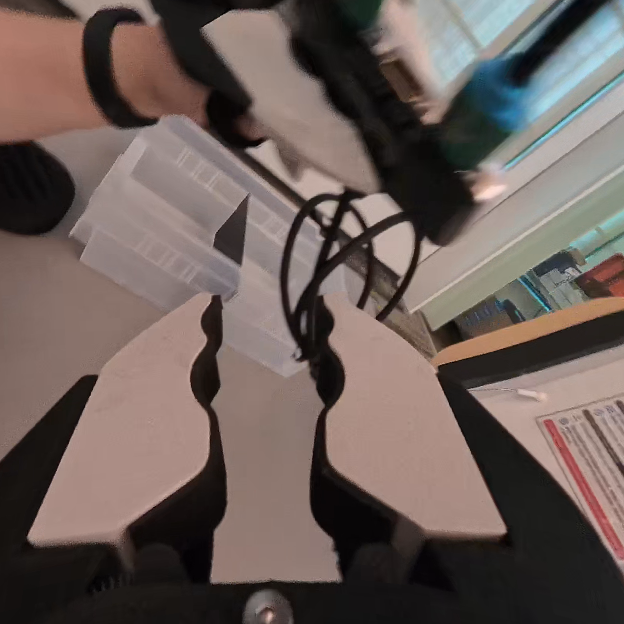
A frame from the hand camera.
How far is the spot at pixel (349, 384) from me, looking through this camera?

Around 9.1cm.

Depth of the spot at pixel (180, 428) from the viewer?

Around 7.8cm.

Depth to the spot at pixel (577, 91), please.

Around 308.3cm.

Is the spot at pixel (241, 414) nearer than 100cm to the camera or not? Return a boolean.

True

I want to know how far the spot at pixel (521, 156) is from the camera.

Around 328.6cm.

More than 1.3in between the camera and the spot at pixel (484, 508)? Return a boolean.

True

